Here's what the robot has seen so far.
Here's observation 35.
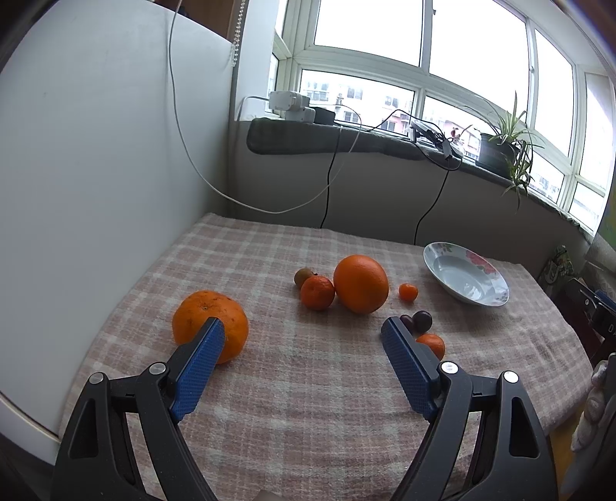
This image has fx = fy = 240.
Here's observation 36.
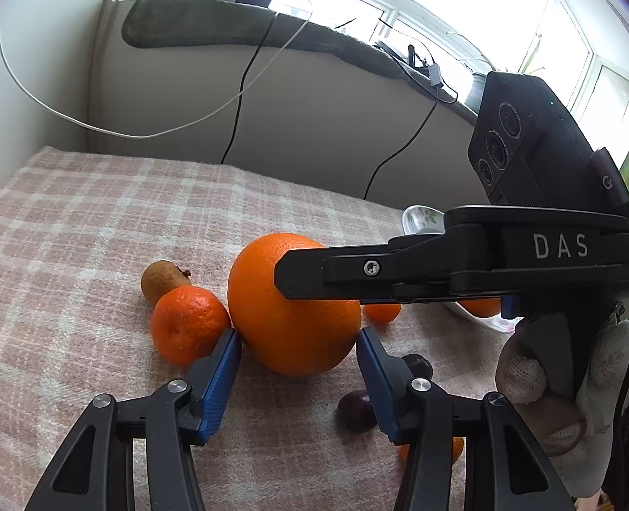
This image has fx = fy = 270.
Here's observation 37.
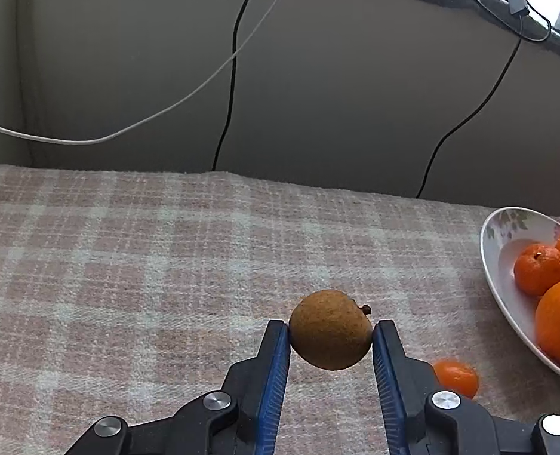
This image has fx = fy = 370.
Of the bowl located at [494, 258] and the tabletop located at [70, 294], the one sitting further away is the bowl.
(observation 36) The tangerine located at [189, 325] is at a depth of 10cm.
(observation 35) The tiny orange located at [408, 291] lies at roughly 30cm from the camera.
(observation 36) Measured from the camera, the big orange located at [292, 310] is 10cm away.
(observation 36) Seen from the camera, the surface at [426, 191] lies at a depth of 51cm.
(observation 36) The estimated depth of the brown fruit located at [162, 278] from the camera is 13cm.
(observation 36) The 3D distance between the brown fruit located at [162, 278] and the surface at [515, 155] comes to 19cm.
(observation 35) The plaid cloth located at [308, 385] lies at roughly 19cm from the camera.
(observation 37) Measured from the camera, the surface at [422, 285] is 23cm away.
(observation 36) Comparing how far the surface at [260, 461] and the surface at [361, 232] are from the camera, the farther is the surface at [361, 232].
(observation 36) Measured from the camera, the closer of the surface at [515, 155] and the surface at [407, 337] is the surface at [515, 155].
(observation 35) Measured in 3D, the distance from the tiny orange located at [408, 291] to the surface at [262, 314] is 20cm.
